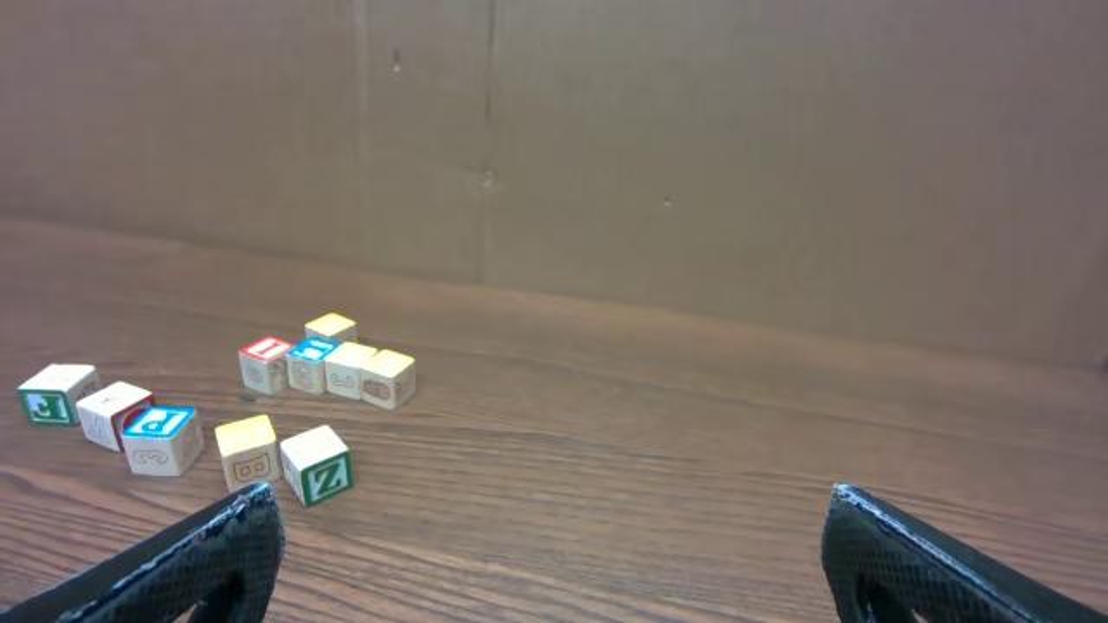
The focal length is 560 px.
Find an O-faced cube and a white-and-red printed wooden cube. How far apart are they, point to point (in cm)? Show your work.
O-faced cube: at (52, 391), depth ≈ 36.4 cm
White-and-red printed wooden cube: at (264, 364), depth ≈ 41.5 cm
Difference in the image plane ≈ 11.4 cm
Depth difference = 41.5 - 36.4 = 5.1 cm
Total distance = √(difference in the image plane² + depth difference²) = √(11.4² + 5.1²) = 12.5 cm
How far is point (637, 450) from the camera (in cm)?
40.2
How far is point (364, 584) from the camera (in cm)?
28.7
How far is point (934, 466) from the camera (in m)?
0.412
